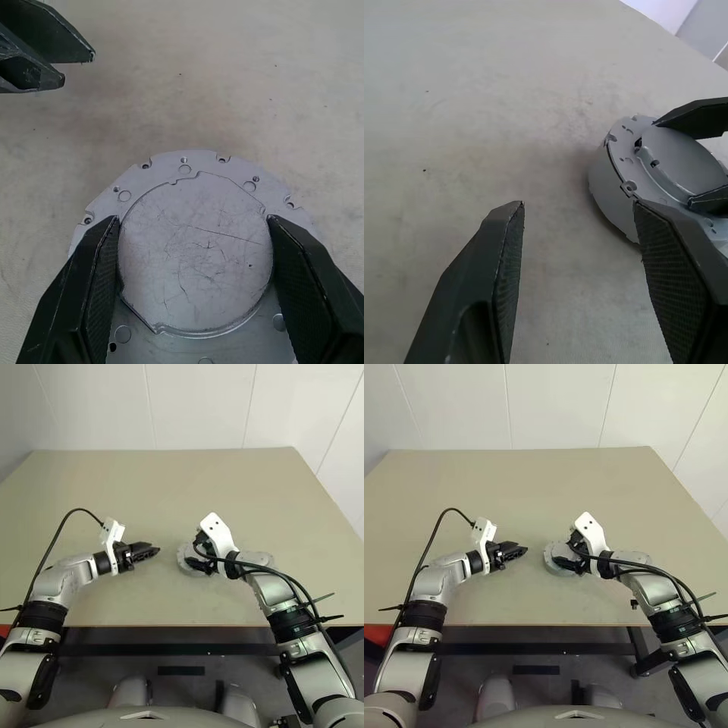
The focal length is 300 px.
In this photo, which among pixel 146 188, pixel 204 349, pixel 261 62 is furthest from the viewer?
pixel 261 62

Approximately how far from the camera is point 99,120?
17.3 centimetres

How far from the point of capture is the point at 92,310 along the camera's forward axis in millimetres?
67

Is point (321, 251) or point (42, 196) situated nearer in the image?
point (321, 251)

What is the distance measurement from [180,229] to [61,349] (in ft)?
0.164

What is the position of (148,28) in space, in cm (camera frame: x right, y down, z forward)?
(-2.5, -11.3, 21.9)

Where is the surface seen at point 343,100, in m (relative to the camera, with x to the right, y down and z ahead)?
(0.094, -0.047, 0.182)

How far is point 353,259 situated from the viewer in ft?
0.426

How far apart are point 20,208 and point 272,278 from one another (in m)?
0.118

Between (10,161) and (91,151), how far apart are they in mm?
44

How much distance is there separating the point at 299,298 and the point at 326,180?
87 mm

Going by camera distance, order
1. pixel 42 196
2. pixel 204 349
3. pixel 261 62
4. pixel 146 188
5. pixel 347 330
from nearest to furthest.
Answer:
pixel 347 330, pixel 204 349, pixel 146 188, pixel 42 196, pixel 261 62

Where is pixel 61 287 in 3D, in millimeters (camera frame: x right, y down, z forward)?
(-28, 25, 69)

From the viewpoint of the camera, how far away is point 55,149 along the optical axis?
0.161m

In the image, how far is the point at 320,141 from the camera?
16.4cm

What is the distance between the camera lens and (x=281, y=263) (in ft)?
0.297

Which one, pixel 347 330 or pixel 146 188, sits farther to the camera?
pixel 146 188

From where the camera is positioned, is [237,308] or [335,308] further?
[237,308]

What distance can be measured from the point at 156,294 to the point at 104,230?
24 millimetres

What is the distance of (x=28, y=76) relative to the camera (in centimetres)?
10.6

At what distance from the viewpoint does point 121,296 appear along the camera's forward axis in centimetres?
9.0

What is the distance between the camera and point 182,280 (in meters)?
0.091
